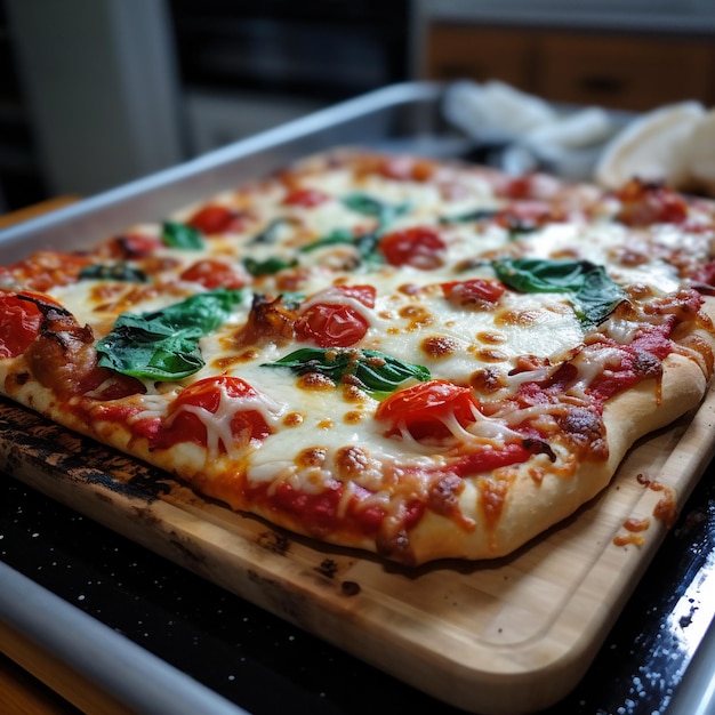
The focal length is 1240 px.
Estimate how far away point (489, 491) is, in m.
0.321
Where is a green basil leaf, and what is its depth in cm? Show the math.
Location: (354, 366)
Edge pixels: (264, 363), (428, 377)
Apparent size = sqrt((428 - 264)^2 + (377 - 363)^2) = 165 px
Physical size: about 5.0 cm
Depth = focal length * physical size / apparent size = 1240 * 5.0 / 165 = 37.6 cm
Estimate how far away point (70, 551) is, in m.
0.346
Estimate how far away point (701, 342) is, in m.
0.378
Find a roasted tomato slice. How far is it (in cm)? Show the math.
Location: (215, 416)
Edge pixels: (155, 434), (258, 409)
Apparent size = sqrt((258 - 155)^2 + (434 - 409)^2) = 106 px
Physical size: about 3.0 cm
Depth = focal length * physical size / apparent size = 1240 * 3.0 / 106 = 35.1 cm
